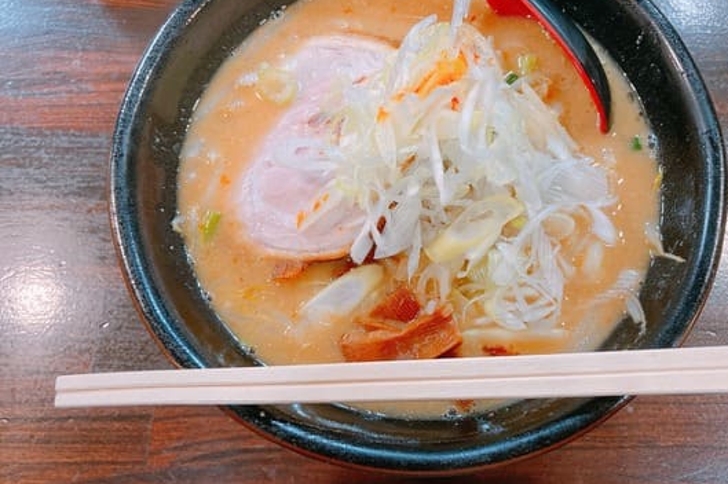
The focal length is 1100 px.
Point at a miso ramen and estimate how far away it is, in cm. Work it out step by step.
Position in the image: (414, 183)
Opposite edges: (183, 154), (658, 212)
Span in pixels = √((658 − 183)² + (212 − 154)²) = 479 px
Actual span ≈ 15.1 cm
Depth = focal length × actual span / span in pixels = 1100 × 15.1 / 479 = 34.7 cm
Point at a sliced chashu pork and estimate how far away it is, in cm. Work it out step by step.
Position in the image: (297, 167)
Opposite edges: (278, 255), (339, 35)
Span in pixels = √((339 − 278)² + (255 − 35)²) = 228 px
Actual span ≈ 7.5 cm
Depth = focal length × actual span / span in pixels = 1100 × 7.5 / 228 = 36.2 cm
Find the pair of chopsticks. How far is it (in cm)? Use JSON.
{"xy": [446, 377], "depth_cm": 28.8}
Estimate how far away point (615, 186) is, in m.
0.36
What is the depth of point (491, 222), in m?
0.34
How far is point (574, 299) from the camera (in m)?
0.34
